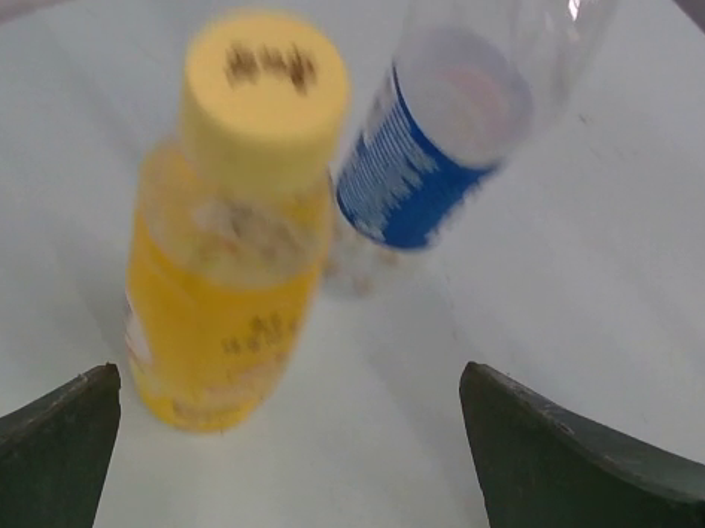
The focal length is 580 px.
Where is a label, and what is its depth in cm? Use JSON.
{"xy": [400, 185], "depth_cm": 23.3}
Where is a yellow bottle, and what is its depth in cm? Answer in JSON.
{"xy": [234, 200], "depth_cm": 11.9}
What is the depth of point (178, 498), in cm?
27.6
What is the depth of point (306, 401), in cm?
30.4
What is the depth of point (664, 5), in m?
0.477
